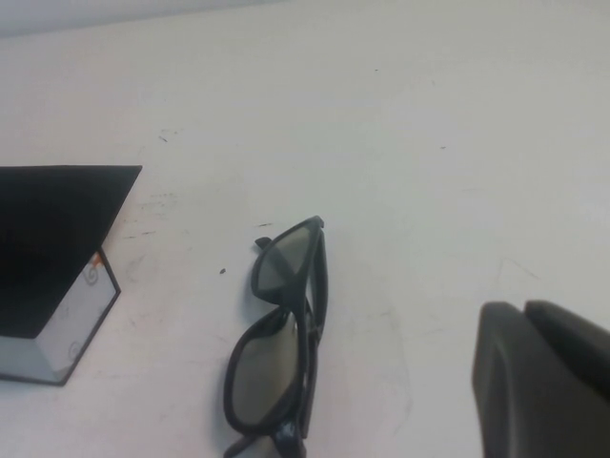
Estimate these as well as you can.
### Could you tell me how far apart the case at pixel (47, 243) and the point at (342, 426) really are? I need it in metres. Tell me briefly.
The straight-line distance between the case at pixel (47, 243) and the point at (342, 426) is 0.193 m.

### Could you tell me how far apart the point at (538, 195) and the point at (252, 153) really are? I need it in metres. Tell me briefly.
The straight-line distance between the point at (538, 195) and the point at (252, 153) is 0.209 m.

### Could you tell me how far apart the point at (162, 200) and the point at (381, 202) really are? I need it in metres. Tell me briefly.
The straight-line distance between the point at (162, 200) and the point at (381, 202) is 0.158 m.

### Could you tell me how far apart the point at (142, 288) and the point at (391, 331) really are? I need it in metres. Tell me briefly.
The straight-line distance between the point at (142, 288) and the point at (391, 331) is 0.154 m.

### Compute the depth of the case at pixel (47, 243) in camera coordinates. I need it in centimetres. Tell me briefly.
Relative to the camera, the case at pixel (47, 243) sits at a depth of 32.9 cm.

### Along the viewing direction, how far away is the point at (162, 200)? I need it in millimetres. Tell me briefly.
Seen from the camera, the point at (162, 200) lies at a depth of 418 mm.

